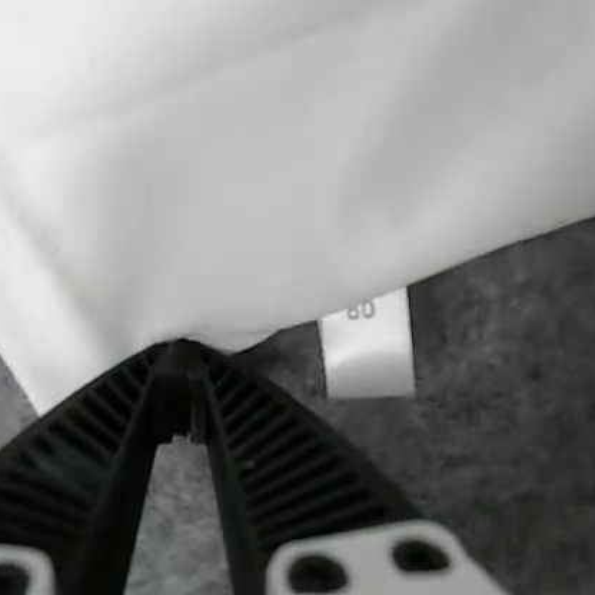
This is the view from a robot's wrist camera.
Operator: How wide is the label where the fingers would close on it in centimetres?
Robot: 1.6
Operator: what is distance of the label to the camera
In centimetres, please.
Robot: 11.9
